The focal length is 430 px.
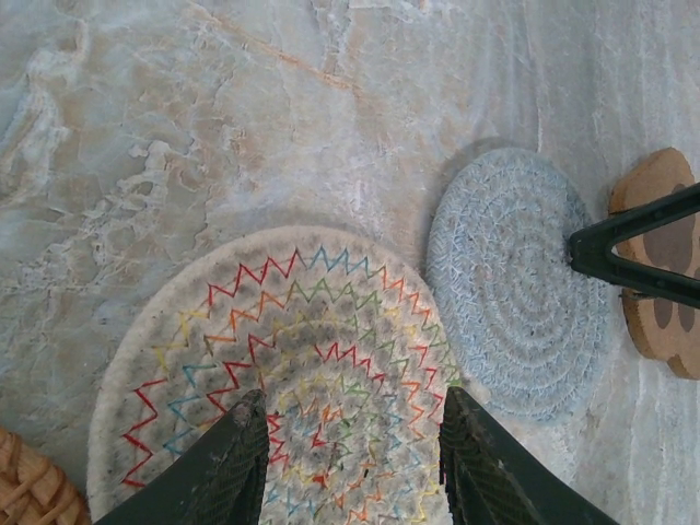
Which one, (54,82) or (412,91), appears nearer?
(54,82)

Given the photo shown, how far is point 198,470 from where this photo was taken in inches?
2.44

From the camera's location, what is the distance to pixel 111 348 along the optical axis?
0.315 feet

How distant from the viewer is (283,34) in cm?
12.6

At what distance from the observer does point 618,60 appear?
0.23 metres

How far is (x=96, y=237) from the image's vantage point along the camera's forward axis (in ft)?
0.32

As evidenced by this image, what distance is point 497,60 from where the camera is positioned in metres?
0.17

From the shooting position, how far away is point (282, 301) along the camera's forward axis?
112 millimetres

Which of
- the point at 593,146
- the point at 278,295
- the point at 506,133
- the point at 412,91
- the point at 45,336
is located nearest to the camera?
the point at 45,336

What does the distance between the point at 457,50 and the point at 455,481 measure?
0.15 meters

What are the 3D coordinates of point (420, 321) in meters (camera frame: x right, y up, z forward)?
(0.022, -0.018, 0.134)

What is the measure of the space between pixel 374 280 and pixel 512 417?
0.258 ft

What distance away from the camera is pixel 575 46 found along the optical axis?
20.8 centimetres

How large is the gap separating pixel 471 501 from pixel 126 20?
0.13 meters

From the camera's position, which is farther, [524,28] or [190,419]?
[524,28]

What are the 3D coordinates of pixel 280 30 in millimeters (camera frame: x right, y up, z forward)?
(-20, 69, 125)

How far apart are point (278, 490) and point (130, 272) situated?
0.211 feet
